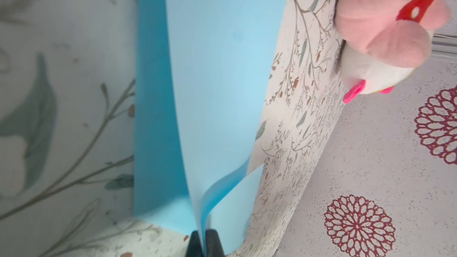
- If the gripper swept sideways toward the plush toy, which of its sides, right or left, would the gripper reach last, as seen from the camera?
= right
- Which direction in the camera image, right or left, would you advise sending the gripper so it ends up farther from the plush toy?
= left
